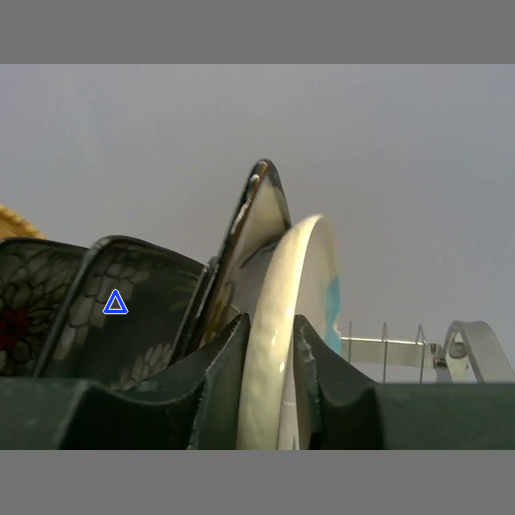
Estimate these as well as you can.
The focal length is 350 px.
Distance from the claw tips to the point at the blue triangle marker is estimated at 9.5 cm.
